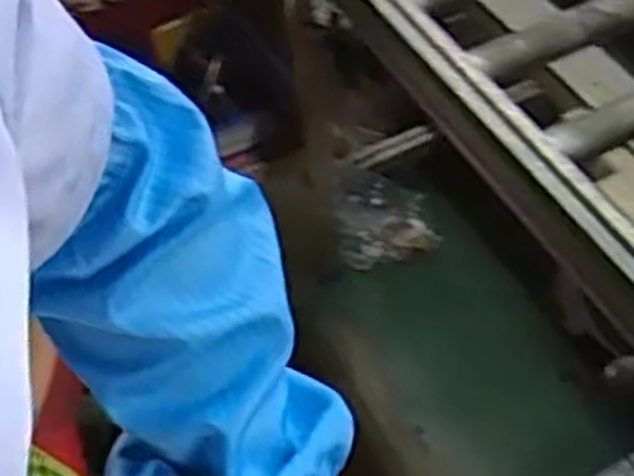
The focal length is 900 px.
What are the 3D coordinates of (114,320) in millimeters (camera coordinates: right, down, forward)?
(-84, 34, 378)

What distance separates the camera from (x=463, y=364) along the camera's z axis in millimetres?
1632

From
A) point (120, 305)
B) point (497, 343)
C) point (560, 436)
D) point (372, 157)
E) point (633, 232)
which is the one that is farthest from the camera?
point (372, 157)

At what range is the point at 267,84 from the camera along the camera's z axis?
157.5cm

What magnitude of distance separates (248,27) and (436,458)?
81.5 centimetres

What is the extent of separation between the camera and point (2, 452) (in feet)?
0.669

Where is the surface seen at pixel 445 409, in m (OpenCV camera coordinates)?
(0.227, 0.303, 1.590)

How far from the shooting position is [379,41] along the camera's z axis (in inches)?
41.68

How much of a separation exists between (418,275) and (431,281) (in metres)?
0.033

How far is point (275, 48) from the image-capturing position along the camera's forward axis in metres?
1.591

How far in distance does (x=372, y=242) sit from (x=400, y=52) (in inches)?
32.83

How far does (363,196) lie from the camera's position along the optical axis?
5.483 ft

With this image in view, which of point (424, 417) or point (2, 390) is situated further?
point (424, 417)

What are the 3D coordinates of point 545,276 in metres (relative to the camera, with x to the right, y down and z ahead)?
(0.424, 0.072, 1.664)

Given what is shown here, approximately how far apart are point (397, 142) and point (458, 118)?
82.0 centimetres

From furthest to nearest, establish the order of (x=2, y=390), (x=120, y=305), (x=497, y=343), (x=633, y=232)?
(x=497, y=343), (x=633, y=232), (x=120, y=305), (x=2, y=390)

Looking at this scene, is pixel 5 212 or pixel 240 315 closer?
pixel 5 212

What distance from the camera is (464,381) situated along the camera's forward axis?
1.614 meters

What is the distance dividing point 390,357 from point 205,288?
131.6cm

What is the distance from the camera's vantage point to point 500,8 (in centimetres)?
137.5

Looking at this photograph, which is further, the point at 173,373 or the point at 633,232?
the point at 633,232

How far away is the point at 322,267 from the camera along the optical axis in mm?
1824

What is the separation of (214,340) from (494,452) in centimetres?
120.8
